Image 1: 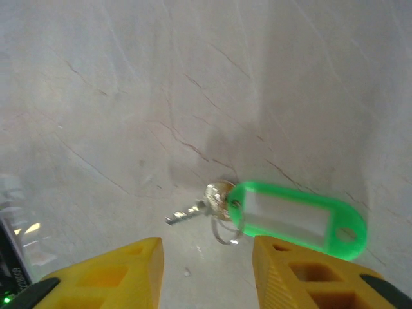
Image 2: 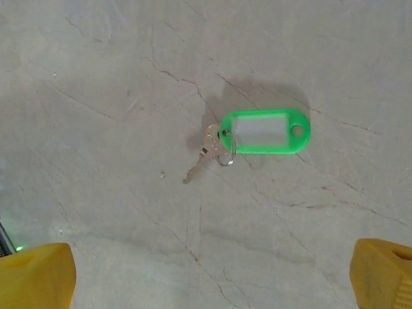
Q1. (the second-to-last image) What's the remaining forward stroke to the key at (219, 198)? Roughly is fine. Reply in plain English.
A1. The remaining forward travel before the fingers are even with the key at (219, 198) is 2 cm.

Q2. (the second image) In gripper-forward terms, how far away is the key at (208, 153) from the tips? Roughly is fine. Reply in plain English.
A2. Ignoring sideways offset, the key at (208, 153) is ahead of the fingertips along the gripper's axis by 11 cm.

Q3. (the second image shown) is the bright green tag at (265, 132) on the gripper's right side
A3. yes

